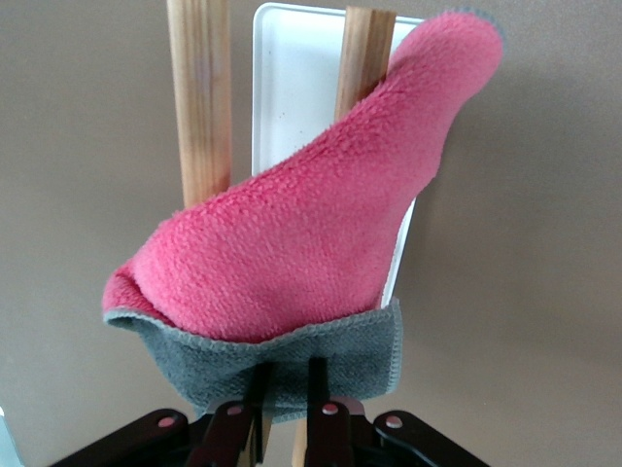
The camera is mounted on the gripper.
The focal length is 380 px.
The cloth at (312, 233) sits 4.6 inches from the camera.
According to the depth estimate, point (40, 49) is 10.1 inches from the camera.
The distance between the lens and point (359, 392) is 6.1 inches.
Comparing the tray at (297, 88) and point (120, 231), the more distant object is point (120, 231).
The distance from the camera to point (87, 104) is 10.5 inches.
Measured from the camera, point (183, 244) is 4.4 inches away.
